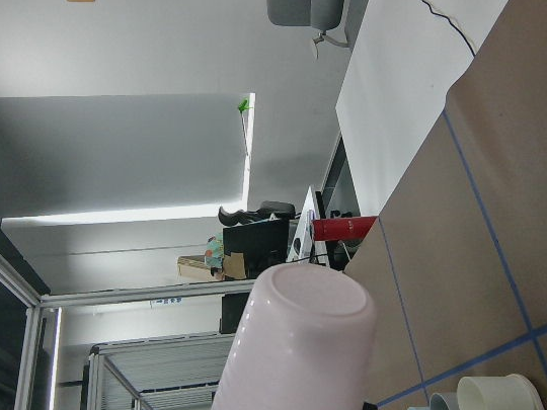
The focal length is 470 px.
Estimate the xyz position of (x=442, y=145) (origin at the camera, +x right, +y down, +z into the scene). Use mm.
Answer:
(304, -108, 832)

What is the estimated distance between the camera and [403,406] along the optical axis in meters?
1.090

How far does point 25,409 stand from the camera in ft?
3.921

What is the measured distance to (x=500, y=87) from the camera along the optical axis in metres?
0.654

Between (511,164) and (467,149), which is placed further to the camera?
(467,149)

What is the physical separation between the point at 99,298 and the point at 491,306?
1.086m

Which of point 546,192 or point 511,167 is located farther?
point 511,167

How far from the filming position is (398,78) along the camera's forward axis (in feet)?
4.050

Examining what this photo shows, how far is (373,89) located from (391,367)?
0.801 metres

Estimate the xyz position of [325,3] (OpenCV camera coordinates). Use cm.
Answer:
(28.3, -109.3, 249.9)

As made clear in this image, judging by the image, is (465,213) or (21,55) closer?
(465,213)

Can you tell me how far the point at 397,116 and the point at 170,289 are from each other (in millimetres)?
822

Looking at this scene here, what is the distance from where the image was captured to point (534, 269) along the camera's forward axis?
0.615m

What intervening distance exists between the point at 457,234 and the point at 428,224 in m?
0.102

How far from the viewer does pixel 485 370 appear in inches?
29.28

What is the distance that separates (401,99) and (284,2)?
1549 mm

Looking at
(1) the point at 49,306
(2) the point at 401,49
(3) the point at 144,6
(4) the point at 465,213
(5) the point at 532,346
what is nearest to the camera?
(5) the point at 532,346

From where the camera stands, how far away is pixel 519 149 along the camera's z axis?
627 millimetres

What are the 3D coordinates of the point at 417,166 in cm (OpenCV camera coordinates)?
(29.1, -7.8, 93.4)

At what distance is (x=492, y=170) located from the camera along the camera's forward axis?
0.687 metres

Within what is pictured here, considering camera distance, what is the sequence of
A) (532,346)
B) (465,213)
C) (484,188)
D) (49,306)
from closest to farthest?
(532,346) → (484,188) → (465,213) → (49,306)

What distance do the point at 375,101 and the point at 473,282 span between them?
2.569 ft

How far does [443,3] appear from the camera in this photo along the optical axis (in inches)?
38.90
